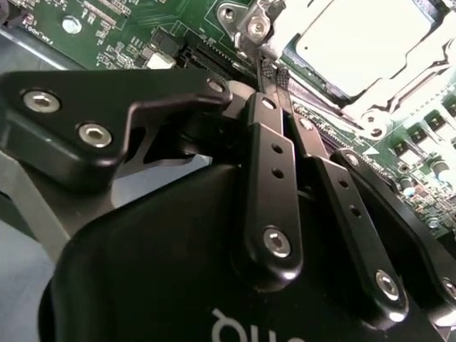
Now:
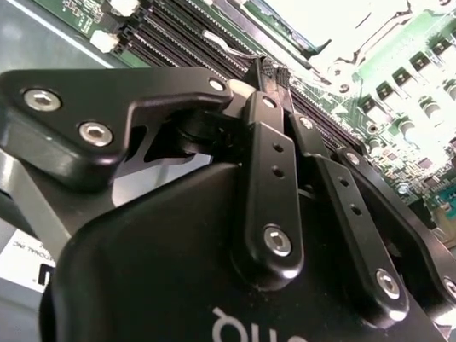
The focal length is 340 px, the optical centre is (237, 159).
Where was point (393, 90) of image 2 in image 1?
[427, 134]
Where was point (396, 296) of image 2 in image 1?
on the gripper
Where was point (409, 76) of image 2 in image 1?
[444, 121]
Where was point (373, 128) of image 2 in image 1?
[405, 168]
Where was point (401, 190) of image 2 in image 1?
[431, 225]
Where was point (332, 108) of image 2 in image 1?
[364, 150]
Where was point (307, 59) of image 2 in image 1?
[340, 107]
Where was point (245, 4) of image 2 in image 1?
[280, 58]
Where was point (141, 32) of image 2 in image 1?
hidden
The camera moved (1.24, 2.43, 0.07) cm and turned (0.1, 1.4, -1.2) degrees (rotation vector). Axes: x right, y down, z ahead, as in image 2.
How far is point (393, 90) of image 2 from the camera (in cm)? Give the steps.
Match in image 1: (427, 134)
Lens distortion: small
Corrected for the turn = (427, 134) rotated by (-0.1, -1.4, 1.2) degrees = (417, 139)
Parallax in y = 139 − 90 = 49 px
Pixels from centre = 139 − 159 = -20 px
Depth = (focal length × move down − pixels from centre × move ahead) / parallax = (340 × 2.43 − (-20) × 0.07) / 49 = (826.2 − (-1.4)) / 49 = 827.6 / 49 = 16.9 cm
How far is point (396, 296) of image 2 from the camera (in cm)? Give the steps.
Match in image 1: it moves with the camera, so can't triangulate
Depth ≈ 7.5 cm
